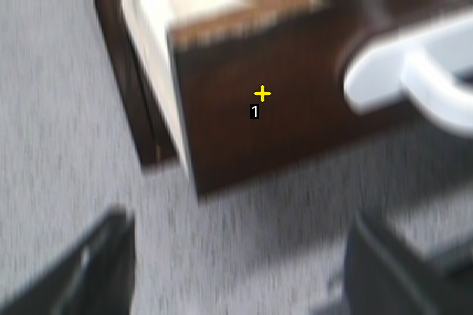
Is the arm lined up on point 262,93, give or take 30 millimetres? Yes
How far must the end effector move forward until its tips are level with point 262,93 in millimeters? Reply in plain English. Approx. 70 millimetres.
